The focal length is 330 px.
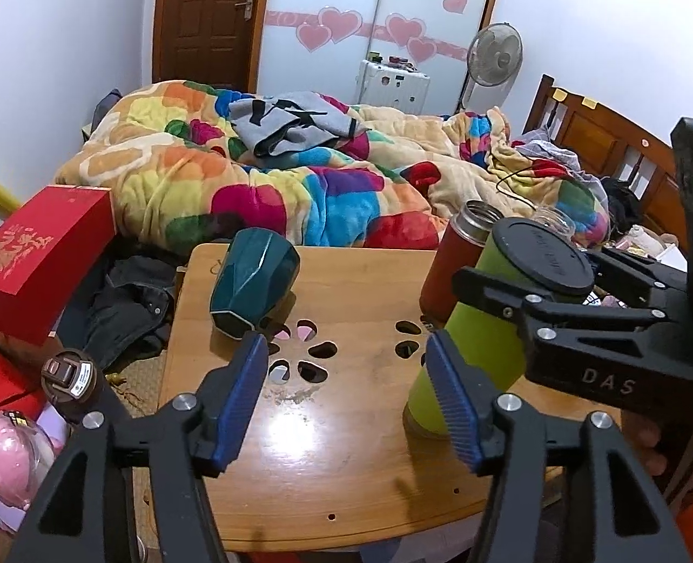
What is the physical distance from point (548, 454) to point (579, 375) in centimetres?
4.2

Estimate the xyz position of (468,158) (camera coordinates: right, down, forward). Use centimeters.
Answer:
(41.4, -41.3, 101.8)

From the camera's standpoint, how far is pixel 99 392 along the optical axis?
27.7cm

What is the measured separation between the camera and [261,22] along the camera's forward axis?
1533mm

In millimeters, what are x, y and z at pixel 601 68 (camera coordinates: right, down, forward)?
(1207, -961, 958)

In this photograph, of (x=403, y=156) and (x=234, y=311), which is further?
(x=403, y=156)

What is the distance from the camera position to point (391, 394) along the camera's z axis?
27.8 centimetres

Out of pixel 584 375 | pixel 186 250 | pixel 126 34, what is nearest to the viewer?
pixel 584 375

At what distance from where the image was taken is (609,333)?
0.090 meters

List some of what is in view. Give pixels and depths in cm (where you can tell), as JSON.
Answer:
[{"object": "red box", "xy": [38, 267]}, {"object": "bed", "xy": [294, 175], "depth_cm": 60.0}]

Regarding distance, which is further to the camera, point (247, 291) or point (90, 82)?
point (90, 82)

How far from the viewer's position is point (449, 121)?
1.073 meters

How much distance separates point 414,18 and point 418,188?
177.5 cm

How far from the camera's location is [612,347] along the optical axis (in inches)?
3.47

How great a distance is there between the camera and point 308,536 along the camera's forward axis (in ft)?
0.583

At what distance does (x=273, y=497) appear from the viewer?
195 mm

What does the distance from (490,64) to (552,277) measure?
1.927 m

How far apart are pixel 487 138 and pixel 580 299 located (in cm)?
100.9
